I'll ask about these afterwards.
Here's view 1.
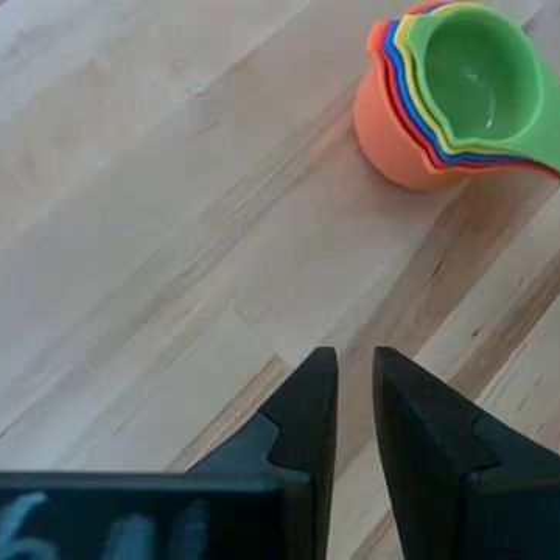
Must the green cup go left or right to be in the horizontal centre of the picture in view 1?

left

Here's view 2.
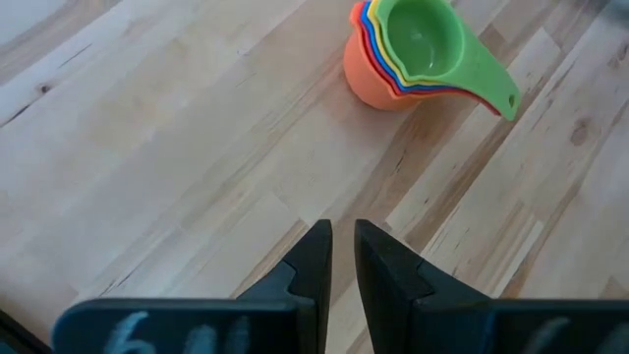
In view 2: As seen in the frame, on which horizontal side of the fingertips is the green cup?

right

